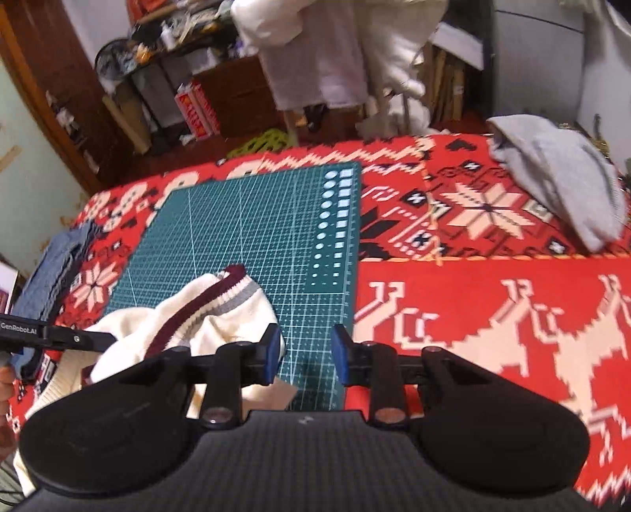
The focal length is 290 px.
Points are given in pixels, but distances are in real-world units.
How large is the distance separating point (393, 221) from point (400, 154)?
0.121m

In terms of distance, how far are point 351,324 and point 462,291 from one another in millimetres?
93

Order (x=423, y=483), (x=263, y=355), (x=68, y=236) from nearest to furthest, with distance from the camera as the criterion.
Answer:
(x=423, y=483)
(x=263, y=355)
(x=68, y=236)

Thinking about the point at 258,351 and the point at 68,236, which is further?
the point at 68,236

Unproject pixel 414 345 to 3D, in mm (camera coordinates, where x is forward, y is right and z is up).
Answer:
(193, 79, -62)

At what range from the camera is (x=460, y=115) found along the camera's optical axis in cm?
123.2

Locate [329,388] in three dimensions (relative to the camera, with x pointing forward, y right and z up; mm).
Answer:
(190, 17, -90)

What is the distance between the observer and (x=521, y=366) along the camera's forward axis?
154 millimetres

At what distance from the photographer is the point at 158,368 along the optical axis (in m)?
0.075

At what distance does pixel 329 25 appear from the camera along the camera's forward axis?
21.13 inches

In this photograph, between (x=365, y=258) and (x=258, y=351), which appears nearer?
(x=258, y=351)

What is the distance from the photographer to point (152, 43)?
1.292 m

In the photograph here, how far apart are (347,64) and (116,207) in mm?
631

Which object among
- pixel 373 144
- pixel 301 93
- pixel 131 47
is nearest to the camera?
pixel 373 144

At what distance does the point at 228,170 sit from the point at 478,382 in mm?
431

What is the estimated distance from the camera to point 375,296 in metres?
0.228

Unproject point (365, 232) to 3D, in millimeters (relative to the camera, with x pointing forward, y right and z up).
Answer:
(273, 58, 25)

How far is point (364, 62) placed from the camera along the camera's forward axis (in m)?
0.628

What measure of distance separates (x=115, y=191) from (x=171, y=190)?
0.213m

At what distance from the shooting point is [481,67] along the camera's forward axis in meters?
0.958

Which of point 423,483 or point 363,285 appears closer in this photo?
point 423,483

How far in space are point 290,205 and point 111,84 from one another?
8.913 ft

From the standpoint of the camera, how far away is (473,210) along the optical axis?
0.253 metres
